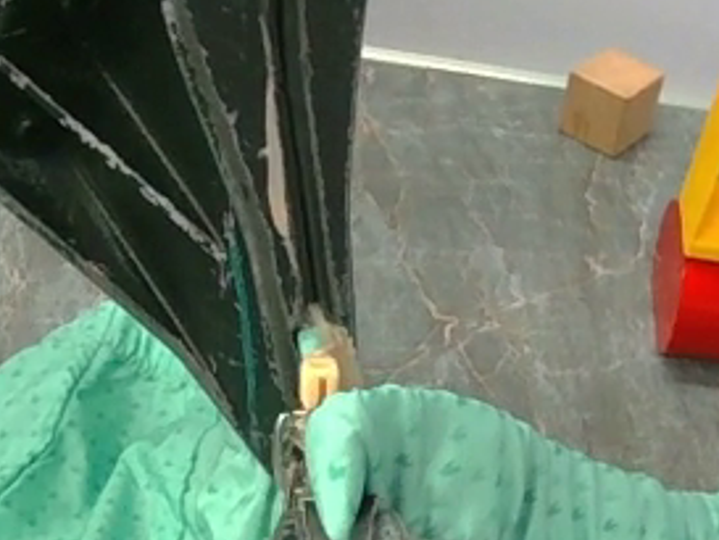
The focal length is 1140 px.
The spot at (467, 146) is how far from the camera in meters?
About 0.492 m.

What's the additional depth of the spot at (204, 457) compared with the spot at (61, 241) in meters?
About 0.126 m.

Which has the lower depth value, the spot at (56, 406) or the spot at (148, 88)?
The spot at (148, 88).

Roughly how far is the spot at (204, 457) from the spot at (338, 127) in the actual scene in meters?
About 0.166 m.

